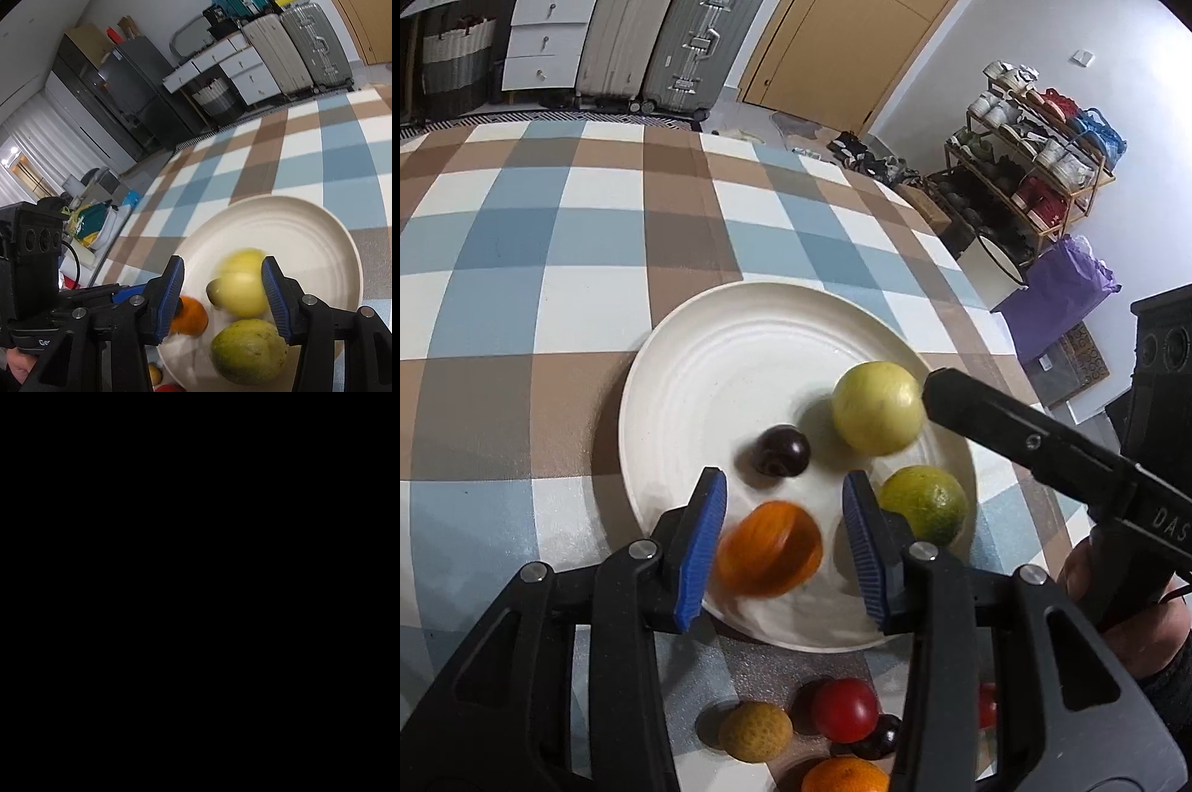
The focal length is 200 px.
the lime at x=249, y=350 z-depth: 4 inches
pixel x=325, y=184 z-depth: 9 inches
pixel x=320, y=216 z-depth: 7 inches
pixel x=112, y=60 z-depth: 90 inches
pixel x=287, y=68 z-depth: 59 inches
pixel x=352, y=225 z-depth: 7 inches
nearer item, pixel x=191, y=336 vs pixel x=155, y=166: Pixel x=191, y=336
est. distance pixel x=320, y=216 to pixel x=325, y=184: 3 inches
